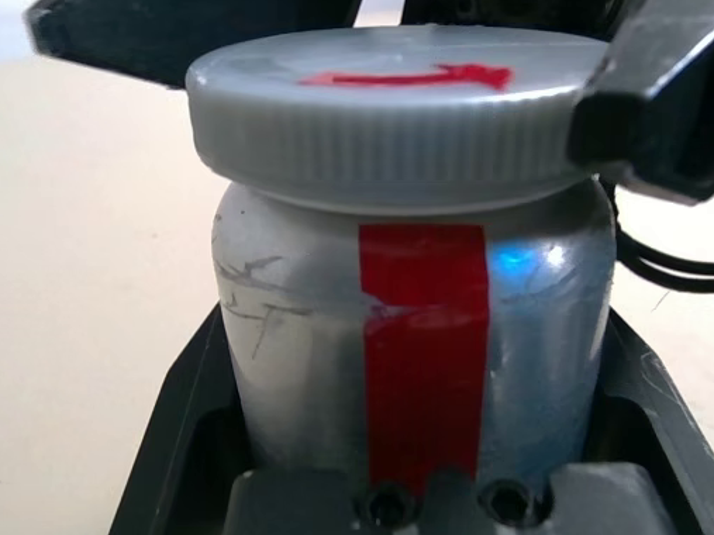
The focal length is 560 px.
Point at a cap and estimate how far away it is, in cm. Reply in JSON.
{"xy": [428, 120], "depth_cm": 5.7}
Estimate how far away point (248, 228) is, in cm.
7.3
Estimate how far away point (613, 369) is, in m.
0.085
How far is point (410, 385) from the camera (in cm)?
6.9
